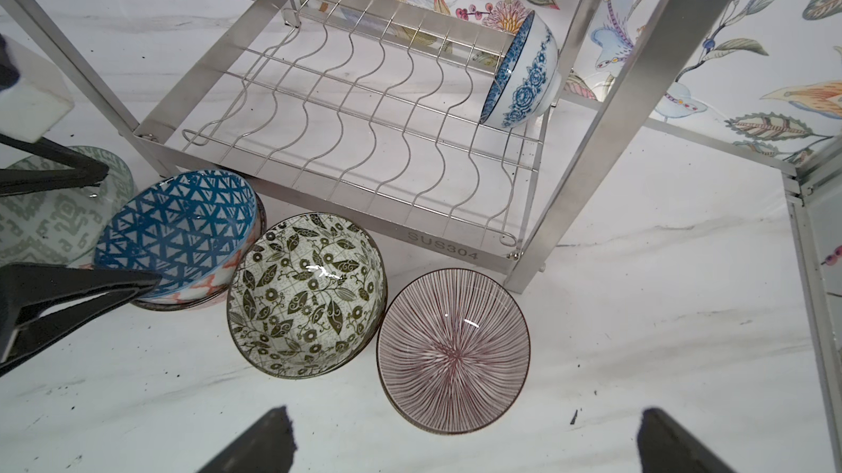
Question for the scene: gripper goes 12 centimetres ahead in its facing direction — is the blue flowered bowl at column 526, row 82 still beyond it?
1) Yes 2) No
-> 1
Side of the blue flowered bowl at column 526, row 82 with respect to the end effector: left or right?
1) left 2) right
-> 2
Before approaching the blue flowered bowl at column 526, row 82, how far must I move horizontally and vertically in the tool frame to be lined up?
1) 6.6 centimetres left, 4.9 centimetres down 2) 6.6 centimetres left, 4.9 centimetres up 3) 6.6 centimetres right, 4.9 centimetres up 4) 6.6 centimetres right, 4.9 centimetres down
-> 3
